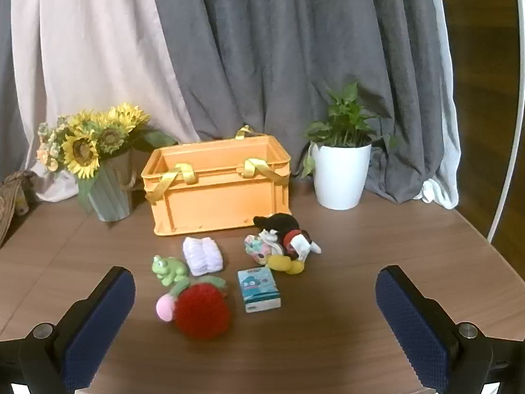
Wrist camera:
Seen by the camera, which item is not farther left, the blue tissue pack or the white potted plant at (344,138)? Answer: the white potted plant
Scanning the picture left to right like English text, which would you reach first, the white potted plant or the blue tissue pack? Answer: the blue tissue pack
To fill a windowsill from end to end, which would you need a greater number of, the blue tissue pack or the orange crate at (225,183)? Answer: the blue tissue pack
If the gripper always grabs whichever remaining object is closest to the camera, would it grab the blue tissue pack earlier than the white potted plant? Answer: yes
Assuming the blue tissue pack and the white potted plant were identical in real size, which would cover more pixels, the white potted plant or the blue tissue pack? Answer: the blue tissue pack
